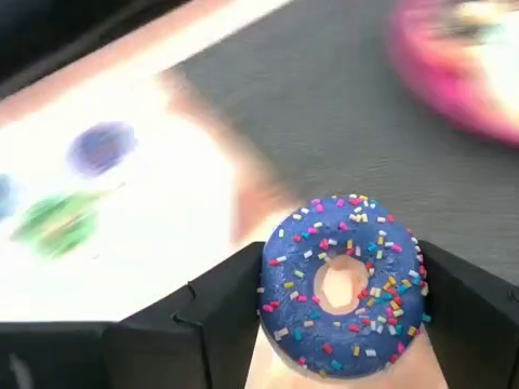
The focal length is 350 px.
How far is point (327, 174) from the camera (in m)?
0.231
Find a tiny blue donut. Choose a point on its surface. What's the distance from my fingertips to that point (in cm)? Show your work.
Where the fingertips would meet: at (342, 259), depth: about 11.0 cm
Tiny blue donut: at (344, 346), depth: about 8.2 cm
Forward = object depth - fingertip depth = 8.2 - 11.0 = -2.8 cm
Right of the fingertips: about -0.2 cm
Down from the fingertips: about 1.6 cm
Straight-line distance = sqrt(forward^2 + right^2 + down^2) = sqrt((-2.8)^2 + (-0.2)^2 + 1.6^2) = 3.2 cm
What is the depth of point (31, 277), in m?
0.186
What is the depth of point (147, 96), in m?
0.269
